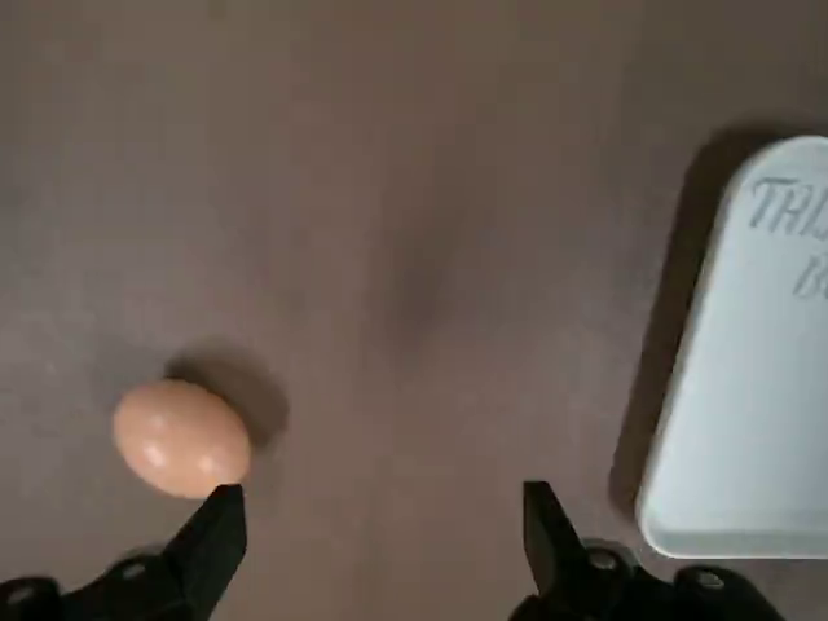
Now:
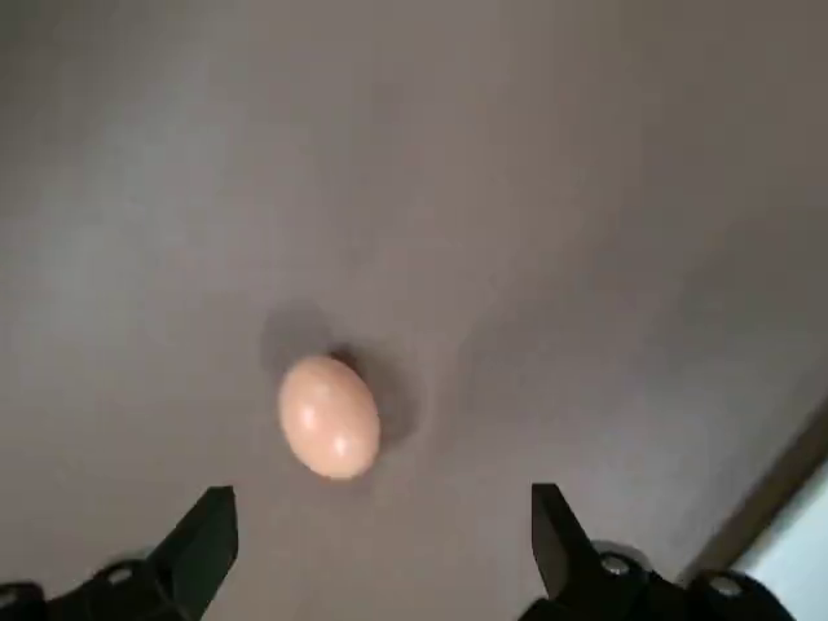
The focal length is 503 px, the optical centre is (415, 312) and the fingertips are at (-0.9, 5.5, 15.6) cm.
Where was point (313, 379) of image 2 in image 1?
[153, 406]
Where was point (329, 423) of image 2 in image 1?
[183, 447]
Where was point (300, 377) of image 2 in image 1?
[136, 406]
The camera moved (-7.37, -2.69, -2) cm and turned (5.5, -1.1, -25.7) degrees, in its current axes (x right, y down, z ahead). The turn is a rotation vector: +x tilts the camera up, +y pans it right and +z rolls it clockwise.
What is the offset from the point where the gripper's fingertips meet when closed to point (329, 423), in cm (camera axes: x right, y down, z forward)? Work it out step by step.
Match in image 1: (183, 447)
Lens distortion: small
Without the rotation = (183, 447) rotated by (-5.5, 1.1, 25.7) degrees = (143, 382)
Parallax in x = 143 - 329 = -186 px
Pixels from centre = 143 - 415 = -272 px
Depth = (focal length * move right - pixels from centre * move ahead) / parallax = (503 * (-7.37) - (-272) * (-2)) / (-186) = (-3707.11 - 544) / (-186) = -4251.11 / (-186) = 22.9 cm
Right of the camera = (x - centre x) * depth / focal length = (329 - 415) * 22.9 / 503 = -3.9 cm
Down from the camera = (y - centre y) * depth / focal length = (423 - 312) * 22.9 / 503 = 5.1 cm
From the fingertips = (right, down, depth) - fingertips = (-3.9, 5.1, 22.9) - (-0.9, 5.5, 15.6) = (-3.0, -0.4, 7.3) cm
Would closing now pinch that exact spot? no
